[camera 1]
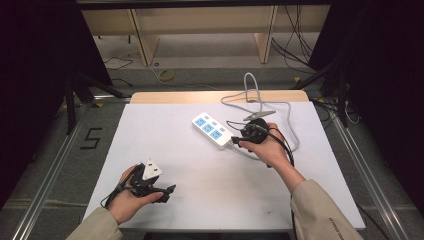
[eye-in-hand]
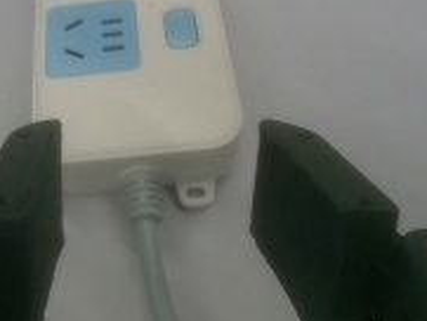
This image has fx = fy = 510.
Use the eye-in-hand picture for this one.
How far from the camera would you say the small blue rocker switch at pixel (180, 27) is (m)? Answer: Approx. 0.188 metres
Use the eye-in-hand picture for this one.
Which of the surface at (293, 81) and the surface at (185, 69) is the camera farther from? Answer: The surface at (293, 81)
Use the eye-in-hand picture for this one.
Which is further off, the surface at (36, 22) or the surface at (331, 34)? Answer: The surface at (331, 34)
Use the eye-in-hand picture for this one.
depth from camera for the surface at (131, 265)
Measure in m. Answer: Approx. 0.179 metres
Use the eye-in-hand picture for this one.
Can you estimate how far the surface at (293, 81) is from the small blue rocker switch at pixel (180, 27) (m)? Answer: Approx. 0.055 metres
